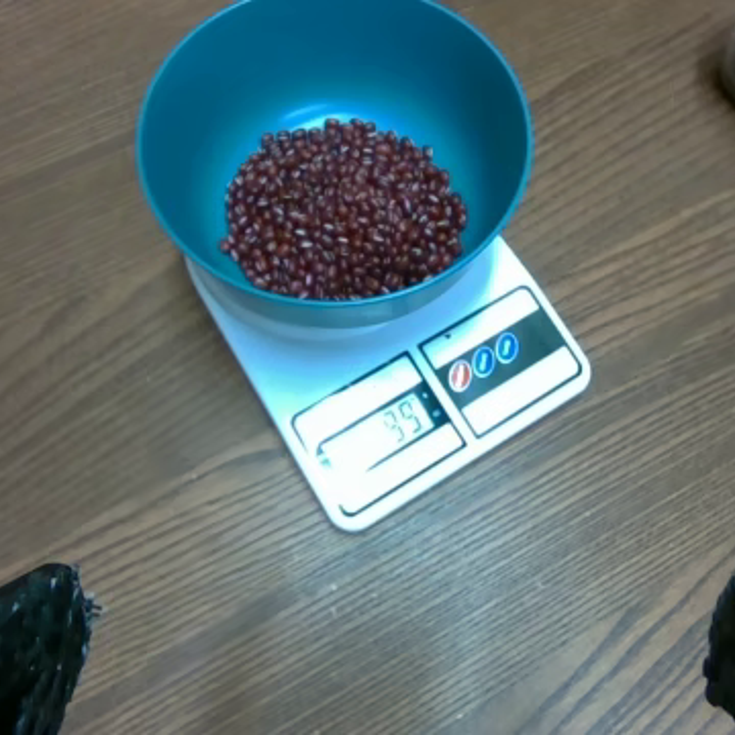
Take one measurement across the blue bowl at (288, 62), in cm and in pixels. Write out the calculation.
Real size ≈ 16.5 cm
Opposite edges: (137, 163), (529, 163)
Apparent size = 529 - 137 = 392 px
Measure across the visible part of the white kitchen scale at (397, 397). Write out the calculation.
Real size ≈ 15.0 cm
Opposite edges: (264, 401), (515, 257)
Apparent size = √((515 - 264)² + (401 - 257)²) = 289 px
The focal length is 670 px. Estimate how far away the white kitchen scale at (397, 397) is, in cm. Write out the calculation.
Depth = focal length × real size / apparent size = 670 × 15.0 / 289 = 34.8 cm
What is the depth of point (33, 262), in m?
0.37
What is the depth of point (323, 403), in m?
0.32
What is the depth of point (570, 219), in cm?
39.1
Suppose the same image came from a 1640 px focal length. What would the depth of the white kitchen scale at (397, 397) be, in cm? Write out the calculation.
Depth = focal length × real size / apparent size = 1640 × 15.0 / 289 = 85.1 cm
